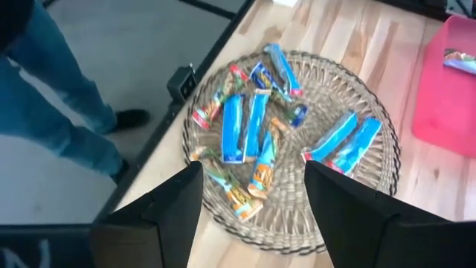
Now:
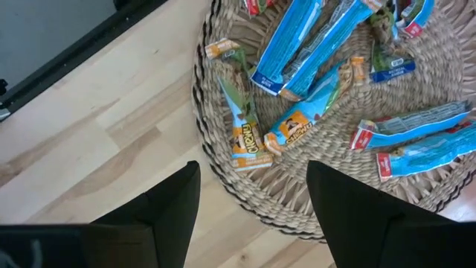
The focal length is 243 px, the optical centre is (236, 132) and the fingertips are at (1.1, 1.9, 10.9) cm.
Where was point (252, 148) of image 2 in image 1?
[244, 200]
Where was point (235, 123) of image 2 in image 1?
[225, 190]
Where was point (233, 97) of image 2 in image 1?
[216, 175]
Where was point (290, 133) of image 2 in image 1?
[262, 179]
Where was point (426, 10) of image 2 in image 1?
[293, 82]
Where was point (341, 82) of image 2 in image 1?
[273, 135]
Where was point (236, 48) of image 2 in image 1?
[206, 149]
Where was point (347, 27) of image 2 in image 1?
[259, 108]
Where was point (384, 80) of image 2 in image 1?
[299, 122]
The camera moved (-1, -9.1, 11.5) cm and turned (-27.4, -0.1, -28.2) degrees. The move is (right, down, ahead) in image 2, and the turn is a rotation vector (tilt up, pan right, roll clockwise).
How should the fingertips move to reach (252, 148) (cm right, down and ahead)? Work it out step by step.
In image 1: (244, 200)
Lens distortion: small
With the camera's turn undone = (244, 200) rotated by (27.4, 0.1, 28.2) degrees = (240, 82)
Disparity in y = 82 - 148 = -66 px
Pixels from centre = 82 - 132 = -50 px
Depth = (focal length * move down - pixels from centre * move ahead) / disparity = (243 * (-9.1) - (-50) * 11.5) / (-66) = (-2211.3 - (-575)) / (-66) = -1636.3 / (-66) = 24.8 cm
Right of the camera = (x - centre x) * depth / focal length = (252 - 236) * 24.8 / 243 = 1.6 cm
Down from the camera = (y - centre y) * depth / focal length = (148 - 132) * 24.8 / 243 = 1.6 cm
From the fingertips = (right, down, depth) - fingertips = (1.6, 1.6, 24.8) - (1.1, 1.9, 10.9) = (0.5, -0.3, 13.9) cm
Between the fingers? no
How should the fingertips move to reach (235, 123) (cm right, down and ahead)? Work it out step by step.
In image 1: (225, 190)
Lens distortion: small
With the camera's turn undone = (225, 190) rotated by (27.4, 0.1, 28.2) degrees = (228, 64)
Disparity in y = 64 - 123 = -59 px
Pixels from centre = 64 - 132 = -68 px
Depth = (focal length * move down - pixels from centre * move ahead) / disparity = (243 * (-9.1) - (-68) * 11.5) / (-59) = (-2211.3 - (-782)) / (-59) = -1429.3 / (-59) = 24.2 cm
Right of the camera = (x - centre x) * depth / focal length = (235 - 236) * 24.2 / 243 = -0.1 cm
Down from the camera = (y - centre y) * depth / focal length = (123 - 132) * 24.2 / 243 = -0.9 cm
From the fingertips = (right, down, depth) - fingertips = (-0.1, -0.9, 24.2) - (1.1, 1.9, 10.9) = (-1.2, -2.8, 13.3) cm
Between the fingers? no
